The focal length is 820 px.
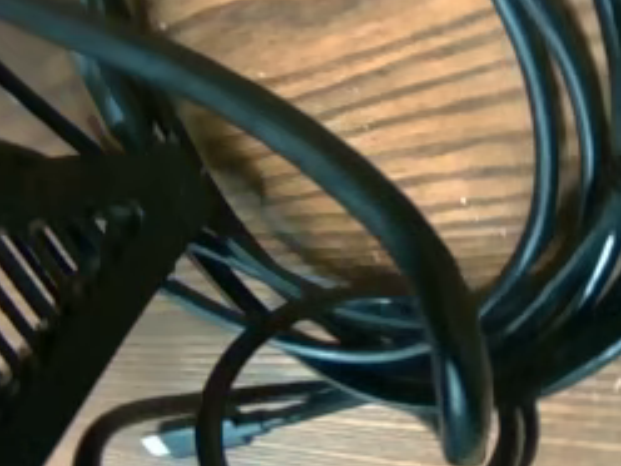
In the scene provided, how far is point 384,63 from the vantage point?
145mm

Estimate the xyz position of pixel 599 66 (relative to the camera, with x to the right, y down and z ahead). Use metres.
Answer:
(0.043, -0.025, 0.118)

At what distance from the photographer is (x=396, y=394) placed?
169mm

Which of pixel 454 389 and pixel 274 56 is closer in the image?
pixel 454 389

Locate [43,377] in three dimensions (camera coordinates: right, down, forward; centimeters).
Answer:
(-4.5, 2.5, 14.7)

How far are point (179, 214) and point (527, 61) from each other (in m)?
0.079

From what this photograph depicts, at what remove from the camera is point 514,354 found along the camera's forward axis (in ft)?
0.469

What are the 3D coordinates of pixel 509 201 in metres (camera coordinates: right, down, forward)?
(0.036, -0.006, 0.142)

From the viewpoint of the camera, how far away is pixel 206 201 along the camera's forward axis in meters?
0.175

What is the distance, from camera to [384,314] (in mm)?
170

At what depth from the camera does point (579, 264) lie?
0.127 m

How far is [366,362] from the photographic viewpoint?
6.70 inches

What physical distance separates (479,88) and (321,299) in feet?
0.197

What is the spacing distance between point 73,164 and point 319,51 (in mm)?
50

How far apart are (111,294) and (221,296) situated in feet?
0.177

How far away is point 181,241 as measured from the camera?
0.170 metres

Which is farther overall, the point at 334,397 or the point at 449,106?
the point at 334,397

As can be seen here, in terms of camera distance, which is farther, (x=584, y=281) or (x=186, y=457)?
(x=186, y=457)

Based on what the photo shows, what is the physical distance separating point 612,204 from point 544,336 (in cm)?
3.1

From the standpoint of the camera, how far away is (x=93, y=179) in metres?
0.161

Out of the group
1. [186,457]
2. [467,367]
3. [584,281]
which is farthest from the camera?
[186,457]

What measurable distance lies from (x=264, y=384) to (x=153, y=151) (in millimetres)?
67

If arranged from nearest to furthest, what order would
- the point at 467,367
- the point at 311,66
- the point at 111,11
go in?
1. the point at 467,367
2. the point at 311,66
3. the point at 111,11
